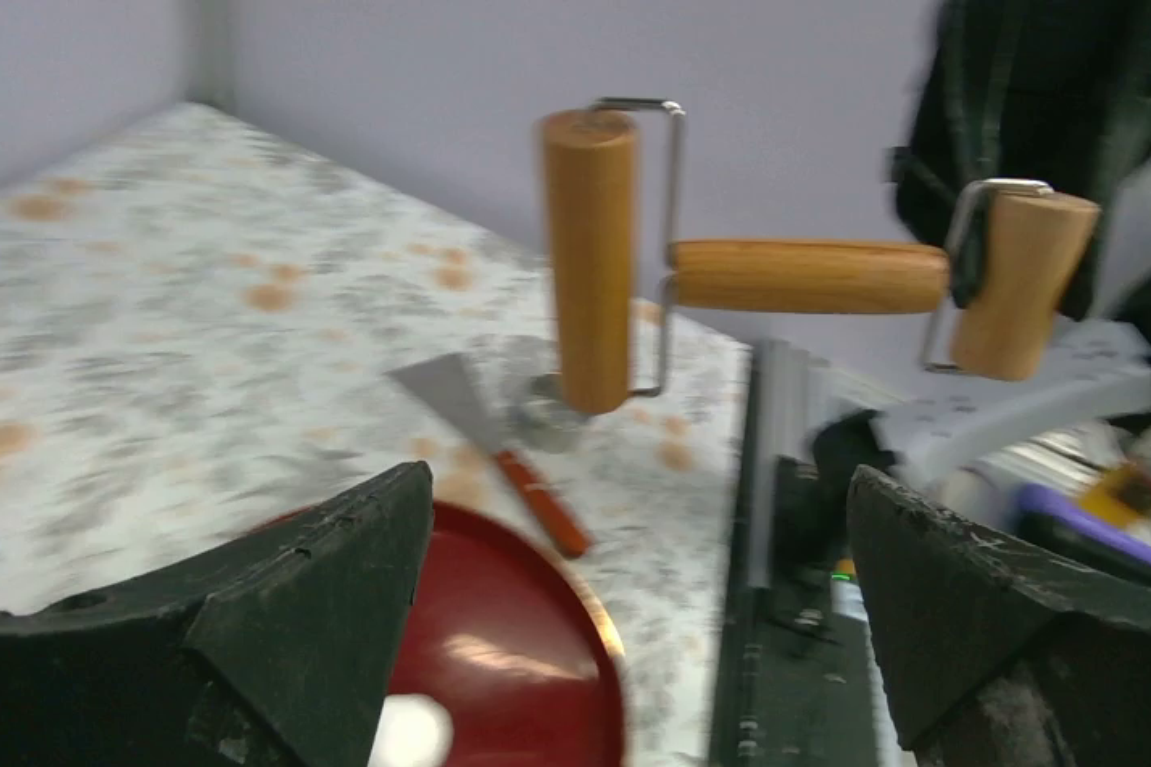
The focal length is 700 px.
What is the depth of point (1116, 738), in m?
0.063
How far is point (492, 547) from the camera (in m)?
0.531
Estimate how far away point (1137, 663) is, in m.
0.060
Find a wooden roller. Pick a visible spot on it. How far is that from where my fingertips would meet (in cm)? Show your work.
Where the fingertips would meet: at (633, 481), depth: about 14.9 cm
Wooden roller: at (1040, 229), depth: about 21.7 cm
Ahead = object depth - fingertip depth = 21.7 - 14.9 = 6.8 cm
Right of the fingertips: about 12.8 cm
Down from the fingertips: about -7.1 cm
Distance = sqrt(ahead^2 + right^2 + down^2) = sqrt(6.8^2 + 12.8^2 + (-7.1)^2) = 16.1 cm
